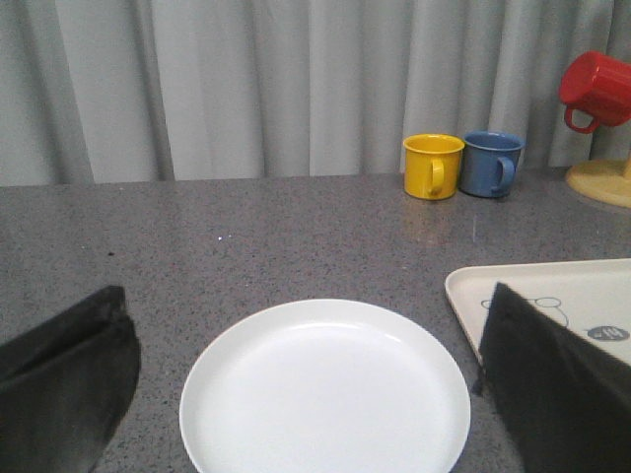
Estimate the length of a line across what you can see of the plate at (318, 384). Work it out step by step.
Physical size ≈ 18.8 cm
Edge pixels: (184, 386), (465, 386)
Apparent size = 465 - 184 = 281 px
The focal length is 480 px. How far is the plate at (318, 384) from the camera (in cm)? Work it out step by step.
Depth = focal length × physical size / apparent size = 480 × 18.8 / 281 = 32.1 cm
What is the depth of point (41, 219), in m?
0.615
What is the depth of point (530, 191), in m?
0.654
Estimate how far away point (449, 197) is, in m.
0.644
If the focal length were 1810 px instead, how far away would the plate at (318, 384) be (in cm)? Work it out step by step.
Depth = focal length × physical size / apparent size = 1810 × 18.8 / 281 = 121.1 cm
